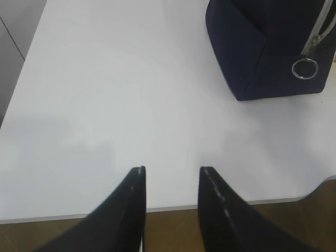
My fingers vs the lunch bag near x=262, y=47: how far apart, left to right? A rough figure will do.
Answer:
Approximately 11 cm right.
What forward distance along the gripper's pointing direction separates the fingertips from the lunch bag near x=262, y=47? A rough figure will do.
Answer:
24 cm or so.
